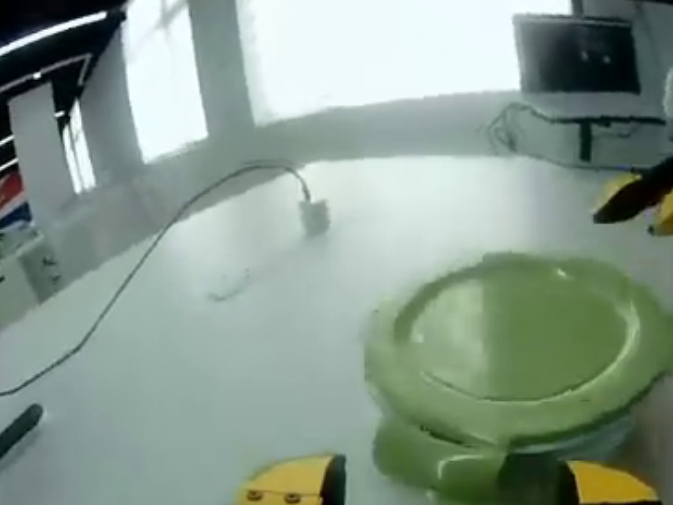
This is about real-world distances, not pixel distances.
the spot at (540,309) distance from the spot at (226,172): 2.788 metres
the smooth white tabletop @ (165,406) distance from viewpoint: 0.320 metres
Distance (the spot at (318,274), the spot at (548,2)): 1.286 metres
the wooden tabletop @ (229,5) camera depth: not in view
